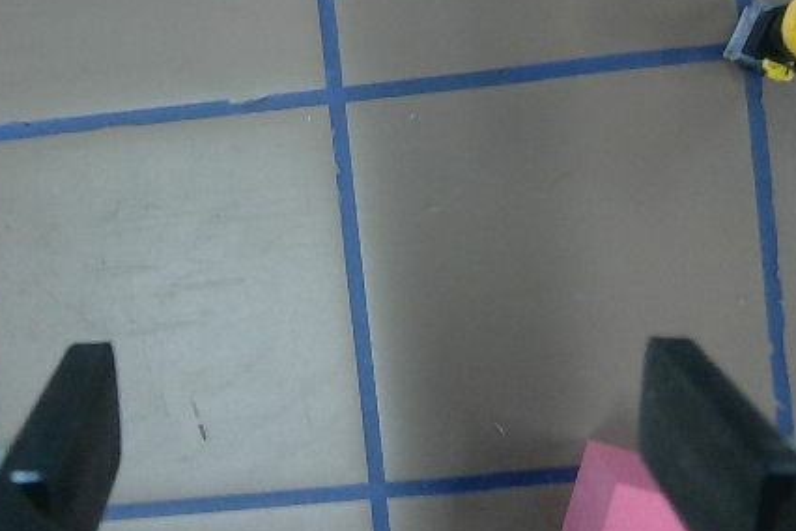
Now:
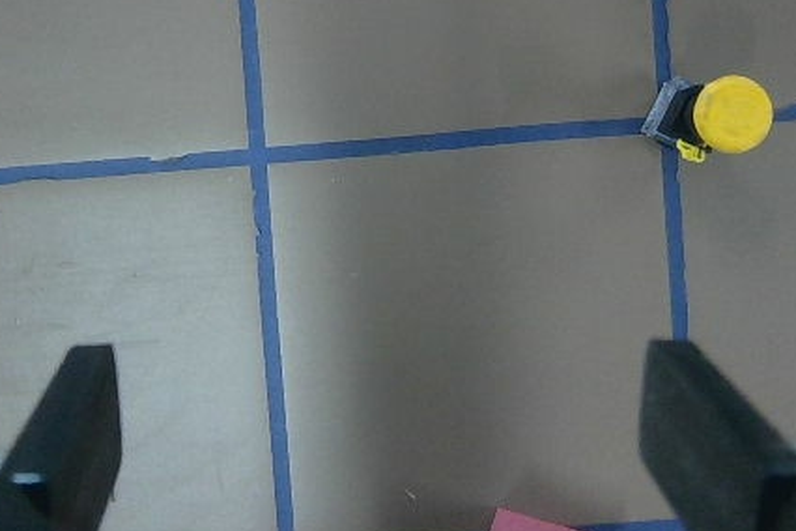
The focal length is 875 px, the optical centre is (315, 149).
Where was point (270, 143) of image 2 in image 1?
[347, 82]
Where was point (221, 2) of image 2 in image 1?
out of view
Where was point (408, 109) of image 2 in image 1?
[484, 43]
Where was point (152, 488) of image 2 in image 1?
[241, 427]
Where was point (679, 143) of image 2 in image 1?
[765, 62]
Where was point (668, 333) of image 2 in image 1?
[755, 260]
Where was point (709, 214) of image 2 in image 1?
[794, 138]
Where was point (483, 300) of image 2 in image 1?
[566, 231]
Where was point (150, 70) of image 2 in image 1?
[227, 13]
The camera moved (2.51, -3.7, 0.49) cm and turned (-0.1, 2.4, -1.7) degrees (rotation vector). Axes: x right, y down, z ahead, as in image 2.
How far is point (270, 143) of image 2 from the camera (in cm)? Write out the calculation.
Same point in image 1: (347, 82)
Lens distortion: small
Corrected for the turn = (347, 82) rotated by (0.1, -2.4, 1.7) degrees = (312, 81)
Shift in y = 81 − 143 = -62 px
Pixels from centre = 81 − 149 = -68 px
Depth = (focal length × move down − pixels from centre × move ahead) ÷ shift = (875 × (-3.7) − (-68) × 0.49) ÷ (-62) = (-3237.5 − (-33.32)) ÷ (-62) = -3204.18 ÷ (-62) = 51.7 cm
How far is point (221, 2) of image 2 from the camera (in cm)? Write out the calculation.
Same point in image 1: out of view, so can't triangulate
Depth ≈ 51.0 cm
